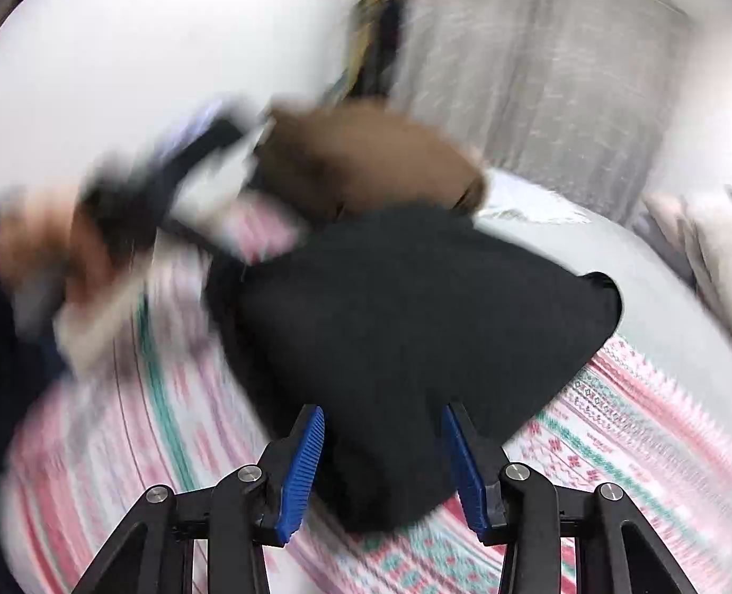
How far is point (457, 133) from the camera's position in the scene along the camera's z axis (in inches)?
79.62

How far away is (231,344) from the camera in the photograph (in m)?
0.29

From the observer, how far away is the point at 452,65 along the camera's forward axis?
5.675 ft

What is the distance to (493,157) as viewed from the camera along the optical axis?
81.24 inches

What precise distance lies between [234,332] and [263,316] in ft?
0.18

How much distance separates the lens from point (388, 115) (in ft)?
1.73

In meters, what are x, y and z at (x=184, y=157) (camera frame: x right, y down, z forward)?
(-0.118, -0.093, 0.174)

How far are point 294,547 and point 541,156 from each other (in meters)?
2.54

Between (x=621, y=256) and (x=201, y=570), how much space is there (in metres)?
1.23

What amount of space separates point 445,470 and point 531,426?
0.16 meters

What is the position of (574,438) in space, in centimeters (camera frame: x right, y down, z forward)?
(22.9, 15.2, 27.8)

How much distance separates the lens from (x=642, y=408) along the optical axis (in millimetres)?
319

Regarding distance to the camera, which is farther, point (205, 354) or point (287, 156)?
point (287, 156)

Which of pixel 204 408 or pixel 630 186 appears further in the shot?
pixel 630 186

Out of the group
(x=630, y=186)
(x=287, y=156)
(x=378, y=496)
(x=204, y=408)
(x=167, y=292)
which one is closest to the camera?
(x=378, y=496)

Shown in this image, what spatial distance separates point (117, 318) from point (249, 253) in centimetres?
24.3

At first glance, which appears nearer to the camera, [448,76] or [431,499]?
[431,499]

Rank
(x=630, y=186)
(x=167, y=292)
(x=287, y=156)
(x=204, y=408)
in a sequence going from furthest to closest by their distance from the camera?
(x=630, y=186), (x=287, y=156), (x=167, y=292), (x=204, y=408)

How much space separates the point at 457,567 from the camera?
171 millimetres

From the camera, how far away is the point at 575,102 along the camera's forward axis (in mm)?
1648

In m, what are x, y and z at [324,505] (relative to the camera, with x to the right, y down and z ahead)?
(-0.033, 0.154, 0.204)

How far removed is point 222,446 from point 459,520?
7.88 inches

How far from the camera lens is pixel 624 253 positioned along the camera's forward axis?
0.88m
